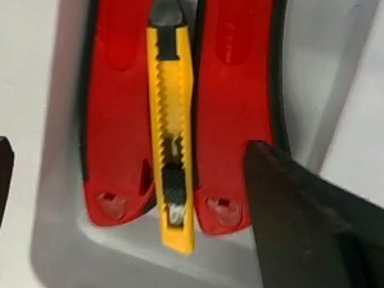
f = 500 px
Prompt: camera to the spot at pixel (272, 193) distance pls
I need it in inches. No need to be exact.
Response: Roughly 5 inches.

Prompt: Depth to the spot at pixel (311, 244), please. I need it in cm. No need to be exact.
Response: Maybe 10 centimetres.

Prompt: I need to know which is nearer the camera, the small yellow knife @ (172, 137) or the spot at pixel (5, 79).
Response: It looks like the small yellow knife @ (172, 137) is nearer.

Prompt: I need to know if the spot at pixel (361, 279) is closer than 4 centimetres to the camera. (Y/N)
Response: N.

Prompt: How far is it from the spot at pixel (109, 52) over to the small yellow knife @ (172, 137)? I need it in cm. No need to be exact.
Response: Close to 4 centimetres.

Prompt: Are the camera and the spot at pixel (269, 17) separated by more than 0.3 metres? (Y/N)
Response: N.

